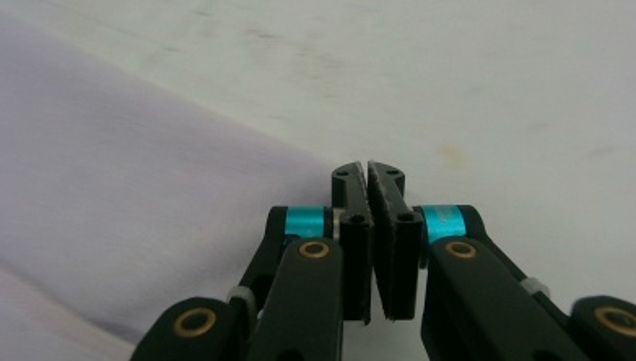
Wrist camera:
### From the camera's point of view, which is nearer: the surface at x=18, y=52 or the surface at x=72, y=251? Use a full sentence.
When the surface at x=18, y=52 and the surface at x=72, y=251 are compared by distance to the camera, the closer is the surface at x=72, y=251.

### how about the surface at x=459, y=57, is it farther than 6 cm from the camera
Yes.

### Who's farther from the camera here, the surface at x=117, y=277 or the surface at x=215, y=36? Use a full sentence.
Ranking the surface at x=117, y=277 and the surface at x=215, y=36 by depth, the farther comes out as the surface at x=215, y=36.

